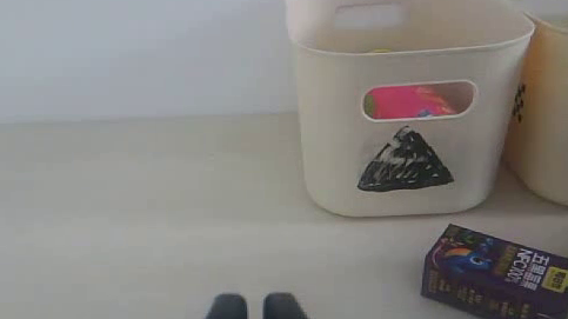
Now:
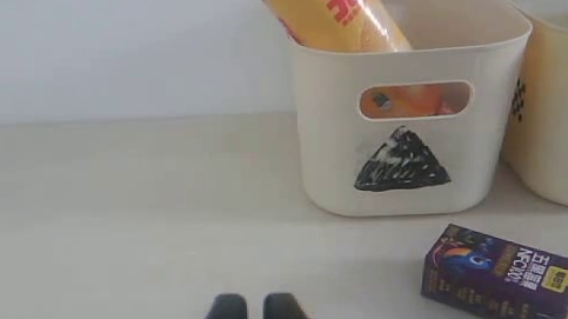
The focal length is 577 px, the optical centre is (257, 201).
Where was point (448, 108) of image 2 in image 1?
[451, 109]
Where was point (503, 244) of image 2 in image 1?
[503, 244]
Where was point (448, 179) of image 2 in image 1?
[451, 179]
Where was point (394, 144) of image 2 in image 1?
[397, 144]
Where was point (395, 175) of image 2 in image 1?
[399, 176]
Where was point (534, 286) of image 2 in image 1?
[534, 286]
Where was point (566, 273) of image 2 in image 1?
[566, 273]
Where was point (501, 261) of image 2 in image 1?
[501, 262]
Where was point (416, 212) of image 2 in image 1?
[417, 212]
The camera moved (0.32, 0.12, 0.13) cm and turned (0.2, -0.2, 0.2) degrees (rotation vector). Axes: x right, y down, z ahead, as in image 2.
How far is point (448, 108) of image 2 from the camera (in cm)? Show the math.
In image 1: (451, 109)
Lens distortion: small
With the camera's turn undone = (451, 109) rotated by (-0.2, 0.2, -0.2) degrees = (453, 110)
Parallax in x = 453 − 448 = 5 px, too small to triangulate
Depth ≈ 45.1 cm
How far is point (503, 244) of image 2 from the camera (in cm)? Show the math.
In image 1: (503, 244)
Lens distortion: small
With the camera's turn undone = (503, 244) rotated by (-0.2, 0.2, -0.2) degrees = (506, 245)
Parallax in x = 506 − 503 = 3 px, too small to triangulate
Depth ≈ 39.0 cm
